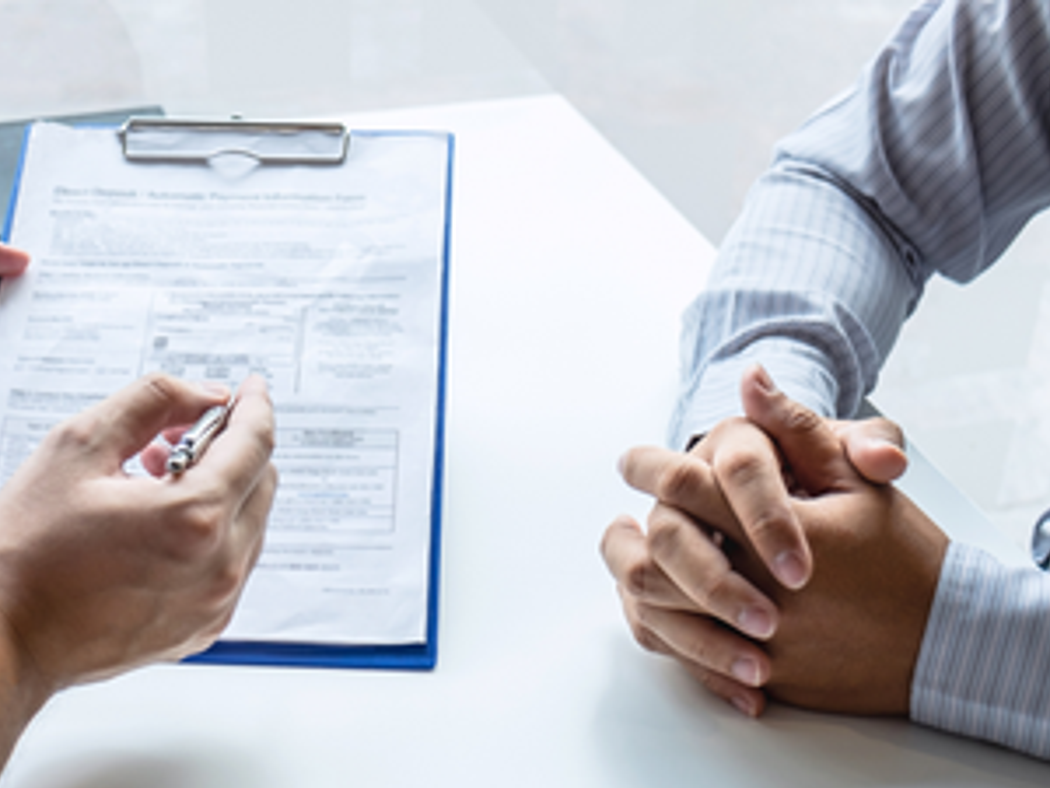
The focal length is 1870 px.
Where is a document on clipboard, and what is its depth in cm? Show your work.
Pixel: (236, 309)
Opposite edges: (75, 127), (432, 667)
Size in the image = √((432 − 75)² + (667 − 127)²) = 647 px
Physical size ≈ 32.1 cm
Depth = focal length × physical size ÷ size in the image = 1870 × 32.1 ÷ 647 = 92.8 cm
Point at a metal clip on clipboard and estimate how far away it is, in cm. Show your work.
Pixel: (232, 141)
Opposite edges: (117, 134), (348, 145)
Size in the image = √((348 − 117)² + (145 − 134)²) = 231 px
Physical size ≈ 12.3 cm
Depth = focal length × physical size ÷ size in the image = 1870 × 12.3 ÷ 231 = 99.6 cm
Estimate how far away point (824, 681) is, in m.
0.811
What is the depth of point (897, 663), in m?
0.807
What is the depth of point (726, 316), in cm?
98.1
